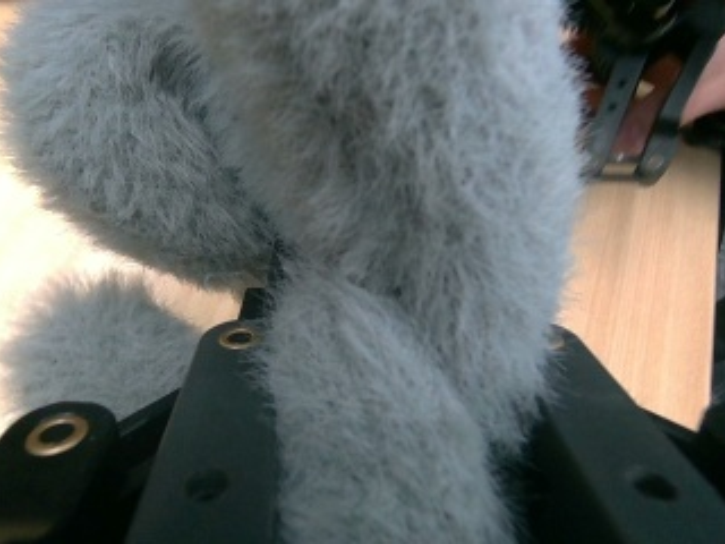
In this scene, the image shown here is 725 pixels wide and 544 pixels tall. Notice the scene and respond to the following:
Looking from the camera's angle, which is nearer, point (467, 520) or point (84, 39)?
point (467, 520)

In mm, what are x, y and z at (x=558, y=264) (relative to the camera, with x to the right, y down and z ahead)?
(27, -1, 69)

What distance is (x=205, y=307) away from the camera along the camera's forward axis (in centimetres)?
18.0

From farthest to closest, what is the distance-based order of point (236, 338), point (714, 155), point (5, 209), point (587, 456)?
point (714, 155)
point (5, 209)
point (236, 338)
point (587, 456)

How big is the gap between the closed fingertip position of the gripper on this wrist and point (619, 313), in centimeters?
17.8

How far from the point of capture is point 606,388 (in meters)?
0.070

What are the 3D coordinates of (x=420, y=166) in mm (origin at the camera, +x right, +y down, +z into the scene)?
(7, -13, 63)

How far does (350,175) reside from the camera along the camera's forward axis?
6.9 centimetres

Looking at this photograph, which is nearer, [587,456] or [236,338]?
[587,456]

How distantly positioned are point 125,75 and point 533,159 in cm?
7.0

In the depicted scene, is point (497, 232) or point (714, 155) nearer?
point (497, 232)

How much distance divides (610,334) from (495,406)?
0.194 meters

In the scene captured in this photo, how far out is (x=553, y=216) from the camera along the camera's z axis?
2.66 inches

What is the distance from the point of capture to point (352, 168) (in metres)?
0.068

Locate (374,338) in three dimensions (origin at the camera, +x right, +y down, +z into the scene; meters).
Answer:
(0.002, 0.009, 0.065)

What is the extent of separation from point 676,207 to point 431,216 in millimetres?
281

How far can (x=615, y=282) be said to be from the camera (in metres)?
0.250

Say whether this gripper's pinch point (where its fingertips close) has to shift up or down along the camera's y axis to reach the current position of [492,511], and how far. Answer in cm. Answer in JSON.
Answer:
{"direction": "down", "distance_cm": 2.7}

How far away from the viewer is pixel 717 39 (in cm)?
19.6

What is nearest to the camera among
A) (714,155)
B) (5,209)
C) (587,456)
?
(587,456)

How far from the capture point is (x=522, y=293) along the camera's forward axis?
2.64 inches

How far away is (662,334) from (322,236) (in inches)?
9.01

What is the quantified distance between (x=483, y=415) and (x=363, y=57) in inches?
1.93

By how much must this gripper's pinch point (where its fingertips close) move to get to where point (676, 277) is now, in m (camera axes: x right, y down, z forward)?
(0.159, 0.001, 0.151)

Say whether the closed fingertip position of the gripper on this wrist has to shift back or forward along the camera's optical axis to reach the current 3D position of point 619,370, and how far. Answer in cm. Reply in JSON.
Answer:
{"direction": "forward", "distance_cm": 11.5}

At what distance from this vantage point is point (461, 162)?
0.063 m
